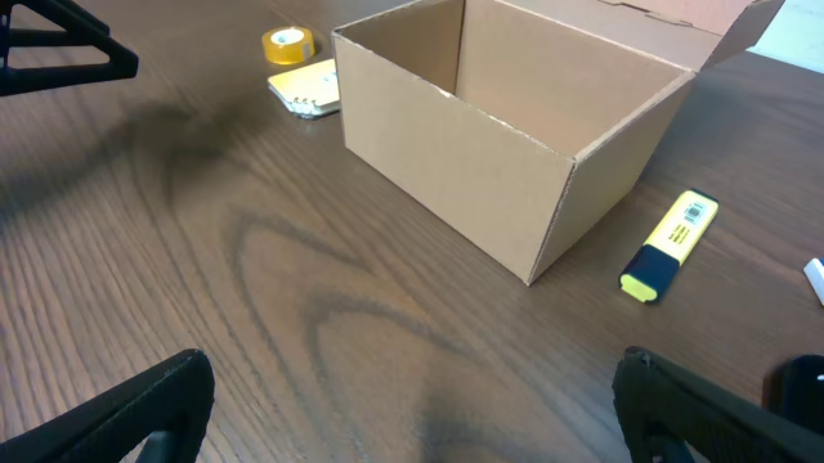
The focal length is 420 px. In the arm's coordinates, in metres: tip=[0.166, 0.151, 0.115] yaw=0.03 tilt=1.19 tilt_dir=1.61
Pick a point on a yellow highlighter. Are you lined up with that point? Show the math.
Yellow highlighter: at (648, 275)
Where the gripper would land, going straight down: below the image
Offset right in the image ~ 0.144 m
Offset up in the image ~ 0.115 m
Image right, in the arm's axes = (cos(yaw), sin(yaw)) = (cos(0.03), sin(0.03)) = (1.000, 0.030)
Image up, in the arm's axes = (-sin(yaw), cos(yaw)) = (-0.030, 1.000)
Move = offset right * image right + offset up * image up = 0.144 * (1.000, 0.030) + 0.115 * (-0.030, 1.000) = (0.141, 0.119) m
Goal = tip + move = (0.166, 0.151) + (0.141, 0.119) = (0.307, 0.270) m
Distance to move = sqrt(0.141**2 + 0.119**2) = 0.185 m
Lined up (within 0.02 m)? 0.185 >= 0.02, so no
